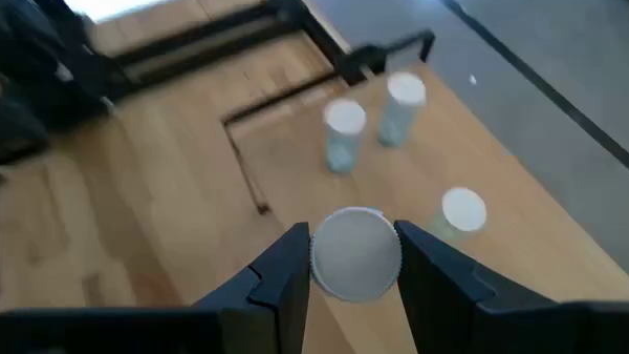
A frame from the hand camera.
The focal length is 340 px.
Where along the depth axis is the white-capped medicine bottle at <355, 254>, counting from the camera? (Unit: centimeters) About 9.3cm from the camera.
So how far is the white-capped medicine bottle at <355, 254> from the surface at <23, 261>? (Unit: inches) Best guess: 17.5in.
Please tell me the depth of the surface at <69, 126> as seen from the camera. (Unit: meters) That's 0.457m.
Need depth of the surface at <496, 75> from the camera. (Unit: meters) About 1.561m from the camera.
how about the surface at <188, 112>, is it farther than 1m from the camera no
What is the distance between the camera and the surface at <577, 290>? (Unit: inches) I'd estimate 9.0in.
